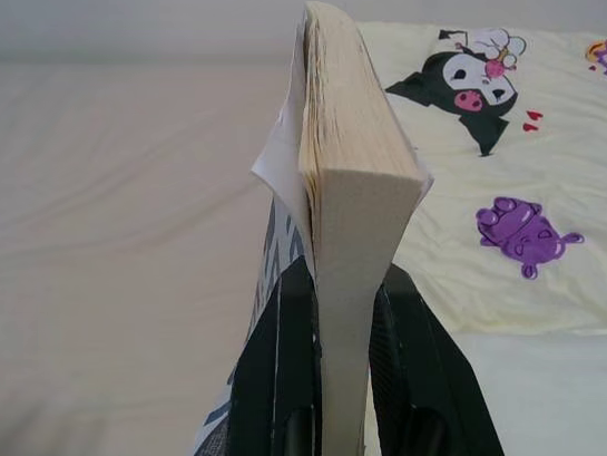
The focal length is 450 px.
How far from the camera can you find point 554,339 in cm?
40.8

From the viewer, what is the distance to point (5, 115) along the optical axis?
82.9 centimetres

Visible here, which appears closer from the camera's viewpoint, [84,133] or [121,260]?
[121,260]

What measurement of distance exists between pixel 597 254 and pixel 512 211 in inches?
3.95

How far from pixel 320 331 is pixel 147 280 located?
1.710ft

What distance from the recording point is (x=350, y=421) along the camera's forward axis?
9.8 cm

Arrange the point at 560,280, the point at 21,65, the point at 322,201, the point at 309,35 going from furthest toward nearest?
the point at 21,65
the point at 560,280
the point at 309,35
the point at 322,201

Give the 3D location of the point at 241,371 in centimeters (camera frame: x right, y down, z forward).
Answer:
(-1.0, 2.2, 7.1)

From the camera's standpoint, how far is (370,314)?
3.32 inches

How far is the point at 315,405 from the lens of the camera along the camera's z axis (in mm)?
69

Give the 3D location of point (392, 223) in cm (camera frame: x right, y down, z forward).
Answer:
(1.5, -0.1, 7.6)

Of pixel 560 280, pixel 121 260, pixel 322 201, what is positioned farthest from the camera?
pixel 121 260

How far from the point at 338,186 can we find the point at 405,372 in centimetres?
3.1

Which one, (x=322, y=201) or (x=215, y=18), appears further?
(x=215, y=18)

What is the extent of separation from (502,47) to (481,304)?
1.558 feet

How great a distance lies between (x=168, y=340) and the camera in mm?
507

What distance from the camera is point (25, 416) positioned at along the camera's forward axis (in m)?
0.46

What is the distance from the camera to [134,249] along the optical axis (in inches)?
23.55

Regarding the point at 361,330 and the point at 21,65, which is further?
the point at 21,65

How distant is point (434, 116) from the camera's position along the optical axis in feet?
2.22

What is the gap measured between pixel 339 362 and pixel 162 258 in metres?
0.53

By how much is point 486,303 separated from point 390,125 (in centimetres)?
43.7

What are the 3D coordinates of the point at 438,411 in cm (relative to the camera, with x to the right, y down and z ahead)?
(2.0, 2.7, 6.7)
